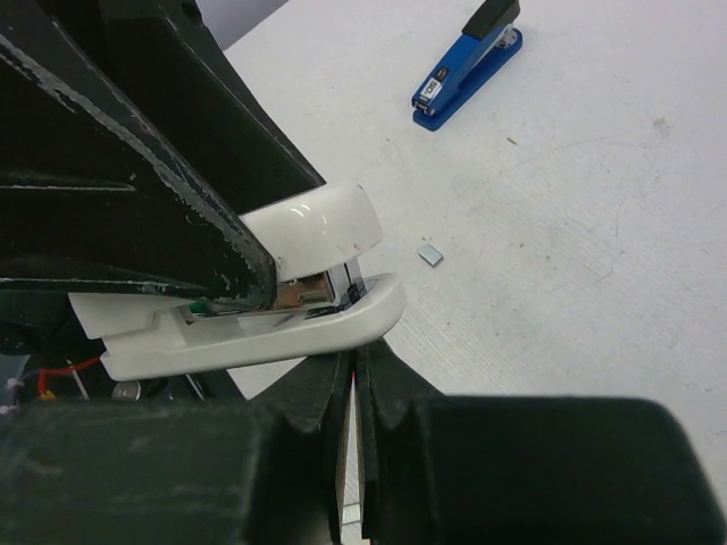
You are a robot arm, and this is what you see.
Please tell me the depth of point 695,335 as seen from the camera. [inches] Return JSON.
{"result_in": 12.7}

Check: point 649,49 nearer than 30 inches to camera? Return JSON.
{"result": true}

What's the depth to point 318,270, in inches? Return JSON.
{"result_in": 3.8}

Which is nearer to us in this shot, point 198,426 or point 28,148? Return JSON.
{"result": "point 198,426"}

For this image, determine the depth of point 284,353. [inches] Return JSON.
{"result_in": 4.3}

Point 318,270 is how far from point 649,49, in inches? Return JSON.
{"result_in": 19.6}

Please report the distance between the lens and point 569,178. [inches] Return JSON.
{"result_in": 15.7}

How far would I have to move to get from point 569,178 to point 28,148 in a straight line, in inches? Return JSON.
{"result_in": 15.9}

